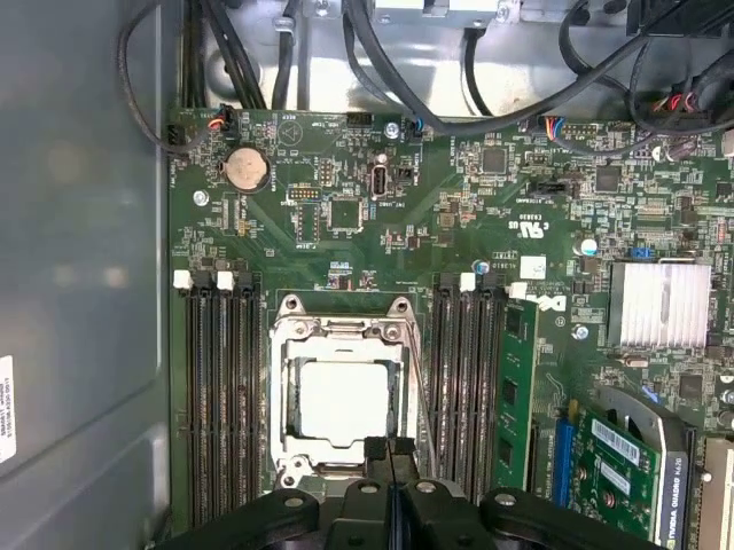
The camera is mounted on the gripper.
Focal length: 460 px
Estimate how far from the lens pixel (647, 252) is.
Close to 230 millimetres.

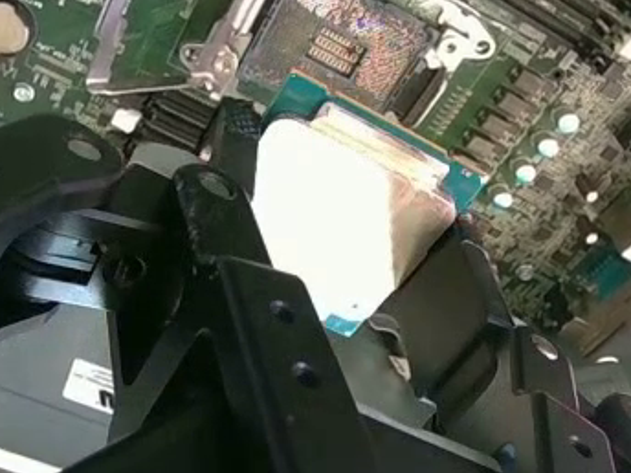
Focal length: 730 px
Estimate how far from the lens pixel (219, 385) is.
Close to 81 millimetres.

